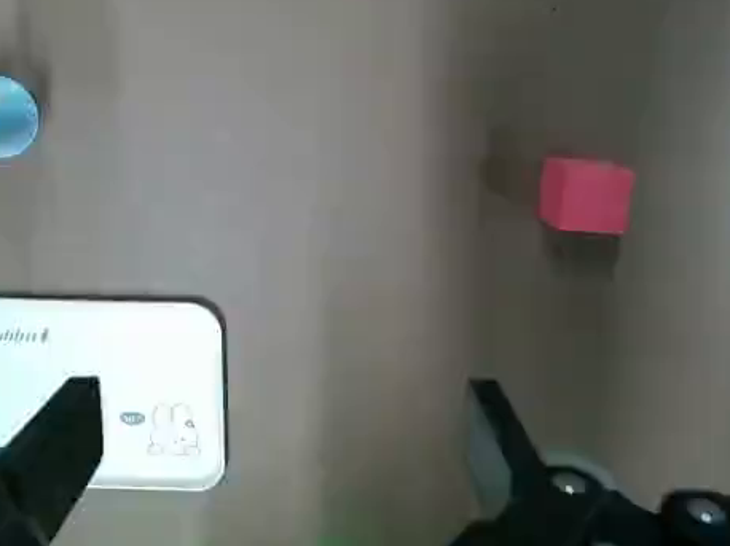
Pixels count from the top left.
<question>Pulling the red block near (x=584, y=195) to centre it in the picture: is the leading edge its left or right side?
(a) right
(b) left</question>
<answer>b</answer>
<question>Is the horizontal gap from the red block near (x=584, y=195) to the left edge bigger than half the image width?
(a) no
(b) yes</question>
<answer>b</answer>
